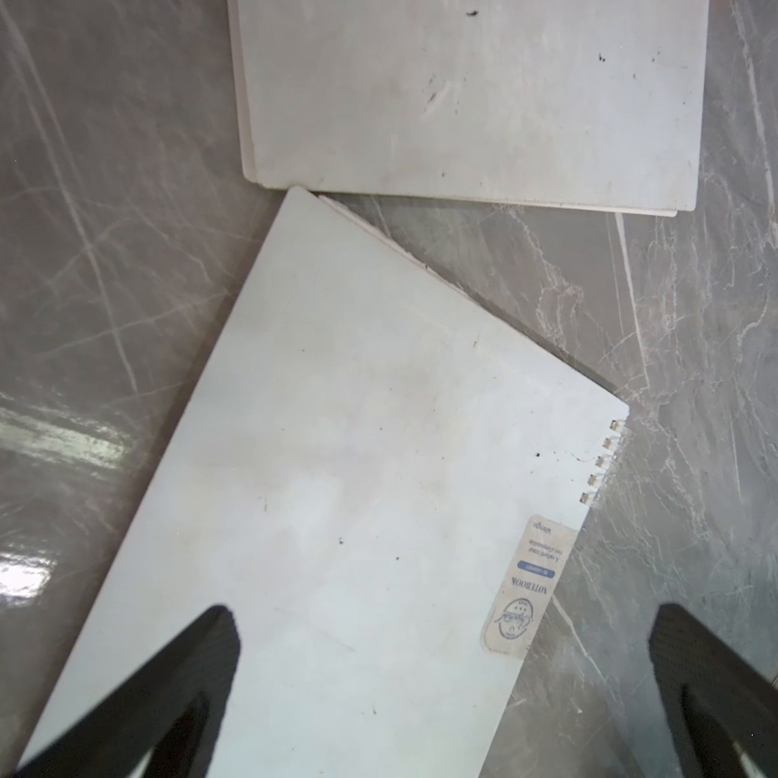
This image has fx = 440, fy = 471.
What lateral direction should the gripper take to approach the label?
right
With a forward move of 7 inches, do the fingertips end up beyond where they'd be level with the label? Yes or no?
yes
